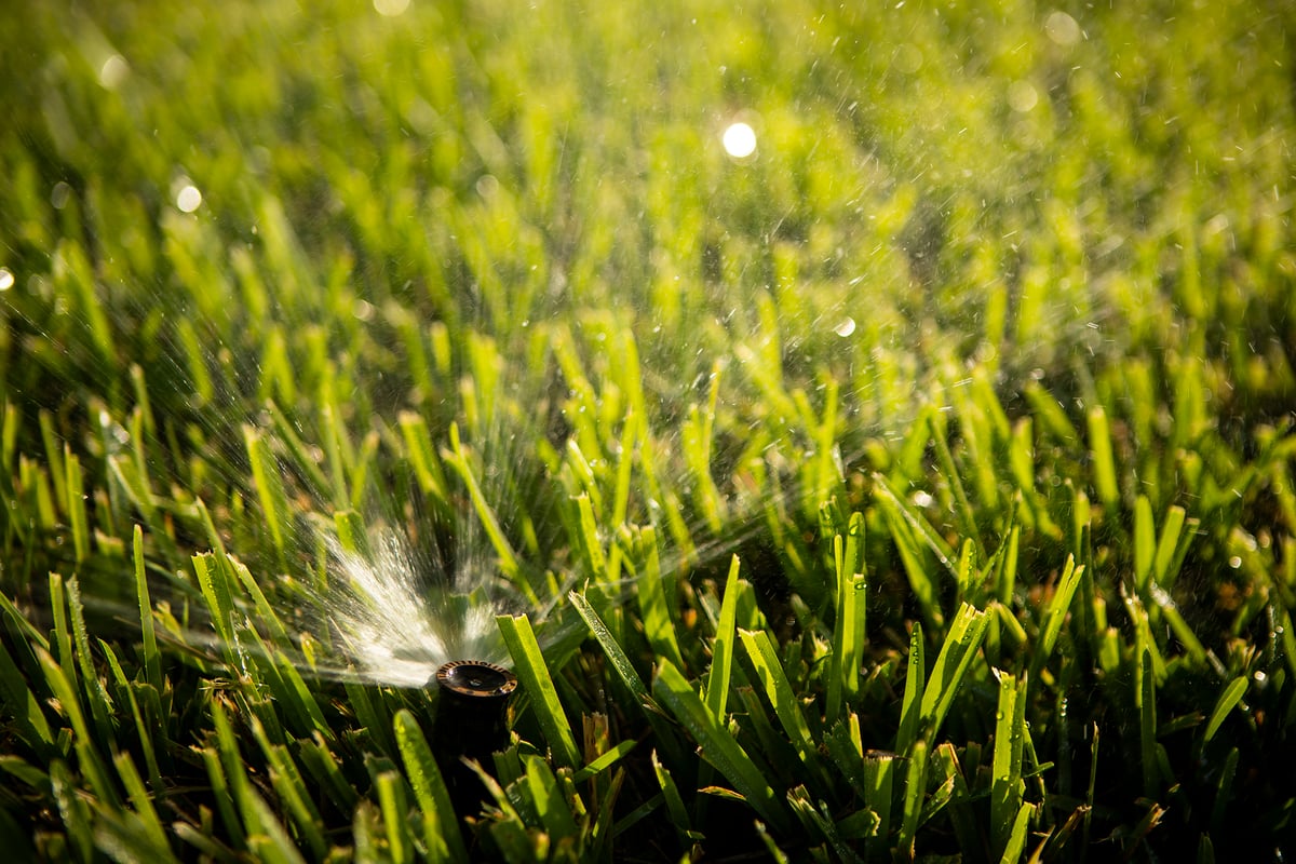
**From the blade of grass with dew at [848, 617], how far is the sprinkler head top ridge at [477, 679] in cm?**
roughly 14.0 centimeters

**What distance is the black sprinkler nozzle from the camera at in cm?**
roughly 50.2 centimeters

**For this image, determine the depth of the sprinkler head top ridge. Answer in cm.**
roughly 50.0 centimeters

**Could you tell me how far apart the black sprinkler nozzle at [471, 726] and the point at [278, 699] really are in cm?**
roughly 8.6 centimeters

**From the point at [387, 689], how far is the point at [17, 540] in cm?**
roughly 20.5 centimeters

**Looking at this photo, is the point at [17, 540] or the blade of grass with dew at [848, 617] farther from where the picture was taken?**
the point at [17, 540]

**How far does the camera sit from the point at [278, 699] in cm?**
roughly 54.3 centimeters

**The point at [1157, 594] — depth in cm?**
roughly 59.8 centimeters

